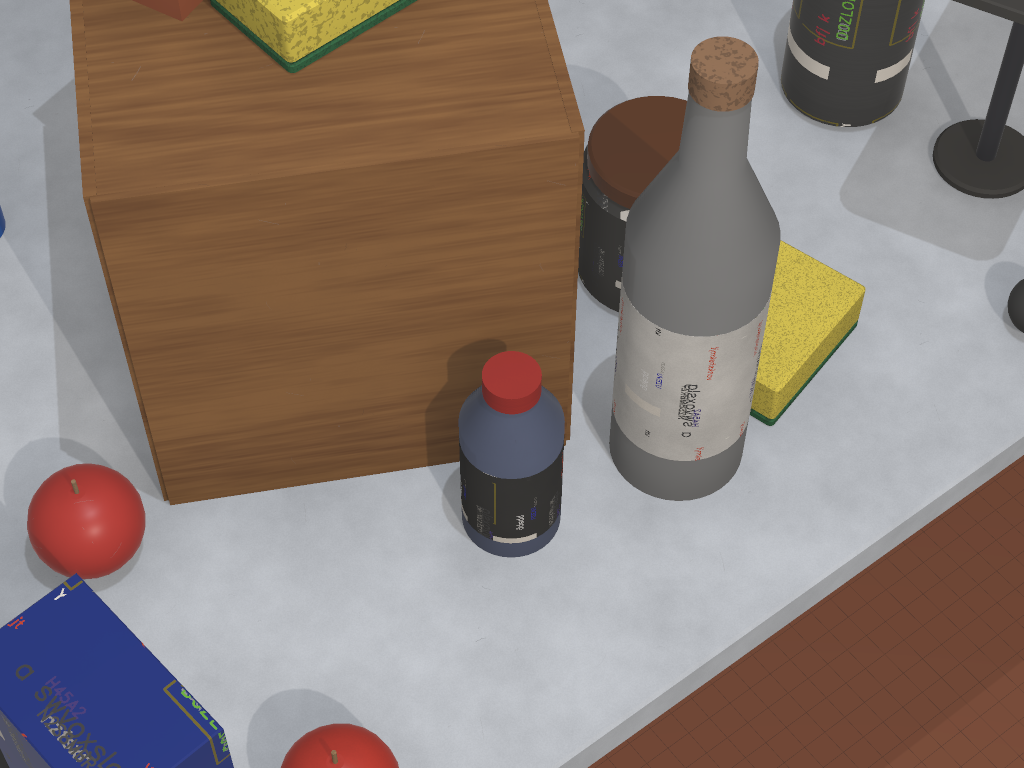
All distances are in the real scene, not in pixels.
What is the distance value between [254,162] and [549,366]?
223mm

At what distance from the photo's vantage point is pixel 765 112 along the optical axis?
1.24m

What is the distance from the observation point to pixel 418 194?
89.2 cm

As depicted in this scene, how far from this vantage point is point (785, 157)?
3.992 ft

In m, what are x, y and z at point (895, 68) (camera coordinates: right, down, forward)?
(0.240, -0.198, 1.193)

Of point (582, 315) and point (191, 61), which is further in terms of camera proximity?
point (582, 315)

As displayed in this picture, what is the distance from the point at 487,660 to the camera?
1004 mm

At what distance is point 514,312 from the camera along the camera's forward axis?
977 mm

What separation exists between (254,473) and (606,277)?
0.775ft

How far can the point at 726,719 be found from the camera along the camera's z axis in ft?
5.40

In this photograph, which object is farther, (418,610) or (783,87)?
(783,87)

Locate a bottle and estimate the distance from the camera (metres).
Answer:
[695, 293], 0.915 metres

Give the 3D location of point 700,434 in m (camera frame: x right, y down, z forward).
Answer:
(0.100, 0.027, 1.011)

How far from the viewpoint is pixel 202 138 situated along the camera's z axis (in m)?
0.88

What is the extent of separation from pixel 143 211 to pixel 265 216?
0.184ft

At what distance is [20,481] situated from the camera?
42.10 inches

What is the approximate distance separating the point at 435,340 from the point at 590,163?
0.16 meters

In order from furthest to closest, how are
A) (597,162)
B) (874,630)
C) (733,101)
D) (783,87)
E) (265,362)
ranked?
(874,630) → (783,87) → (597,162) → (265,362) → (733,101)
